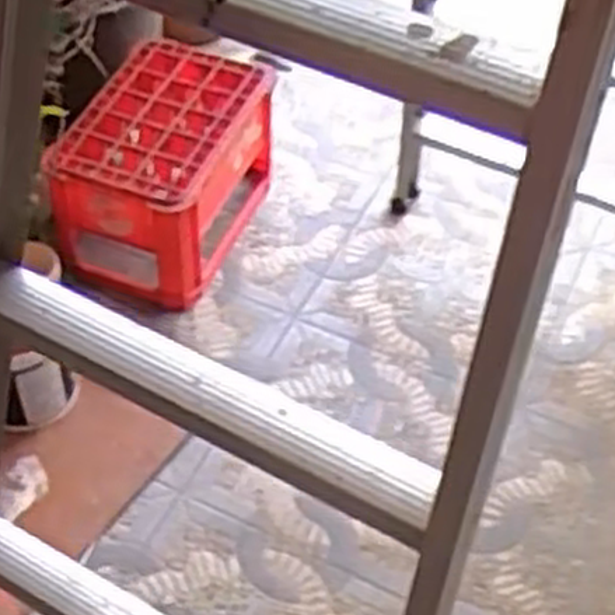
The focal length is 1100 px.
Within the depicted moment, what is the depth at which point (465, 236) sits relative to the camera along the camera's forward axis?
6.677 ft

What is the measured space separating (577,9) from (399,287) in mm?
1440

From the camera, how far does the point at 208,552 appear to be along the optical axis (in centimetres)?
162.8

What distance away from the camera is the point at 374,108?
220.5 centimetres

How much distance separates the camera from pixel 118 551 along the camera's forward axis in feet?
5.289

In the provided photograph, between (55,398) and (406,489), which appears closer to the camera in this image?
(406,489)

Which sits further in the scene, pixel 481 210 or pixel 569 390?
pixel 481 210

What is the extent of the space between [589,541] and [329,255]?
26.31 inches

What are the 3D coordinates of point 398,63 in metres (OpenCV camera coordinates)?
(0.048, -0.131, 0.602)

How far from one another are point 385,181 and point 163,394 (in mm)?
1394

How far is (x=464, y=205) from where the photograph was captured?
211.9 centimetres

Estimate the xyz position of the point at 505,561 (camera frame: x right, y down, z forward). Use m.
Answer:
(0.282, 0.366, 1.631)

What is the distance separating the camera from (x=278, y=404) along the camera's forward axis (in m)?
0.785

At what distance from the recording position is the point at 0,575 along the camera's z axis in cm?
100.1

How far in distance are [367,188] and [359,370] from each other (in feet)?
1.394

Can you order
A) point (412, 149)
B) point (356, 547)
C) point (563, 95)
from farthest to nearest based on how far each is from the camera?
point (412, 149) → point (356, 547) → point (563, 95)

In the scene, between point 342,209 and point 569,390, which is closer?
point 569,390

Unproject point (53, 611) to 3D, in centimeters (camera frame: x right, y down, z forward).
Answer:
(-23.1, 27.8, 98.7)

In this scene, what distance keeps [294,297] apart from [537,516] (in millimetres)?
558

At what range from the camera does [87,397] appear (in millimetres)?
1701

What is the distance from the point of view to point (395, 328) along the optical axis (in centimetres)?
191.6

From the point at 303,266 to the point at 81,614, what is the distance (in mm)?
1110

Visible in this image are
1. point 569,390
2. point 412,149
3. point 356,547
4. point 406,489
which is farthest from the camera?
point 412,149
